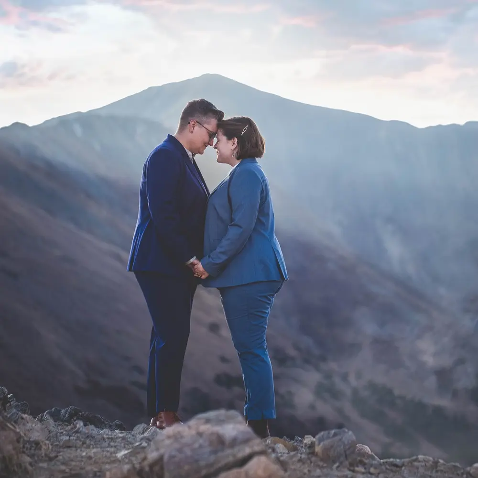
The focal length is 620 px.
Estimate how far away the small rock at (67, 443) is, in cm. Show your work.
Edges: (61, 443), (75, 443)
True span ~ 7.0 cm
Span in the image = 75 - 61 = 14 px
Distance = focal length * true span / span in the image = 620 * 7.0 / 14 = 310.0 cm
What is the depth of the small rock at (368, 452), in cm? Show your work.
Edges: (355, 451), (380, 460)
True span ~ 11.7 cm
Span in the image = sqrt((380 - 355)**2 + (460 - 451)**2) = 27 px
Distance = focal length * true span / span in the image = 620 * 11.7 / 27 = 268.7 cm
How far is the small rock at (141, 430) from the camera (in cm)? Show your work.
Edges: (134, 434), (146, 424)
True span ~ 9.3 cm
Span in the image = sqrt((146 - 134)**2 + (434 - 424)**2) = 16 px
Distance = focal length * true span / span in the image = 620 * 9.3 / 16 = 360.4 cm
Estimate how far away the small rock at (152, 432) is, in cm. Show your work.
Edges: (155, 425), (145, 436)
True span ~ 7.7 cm
Span in the image = sqrt((155 - 145)**2 + (436 - 425)**2) = 15 px
Distance = focal length * true span / span in the image = 620 * 7.7 / 15 = 318.3 cm
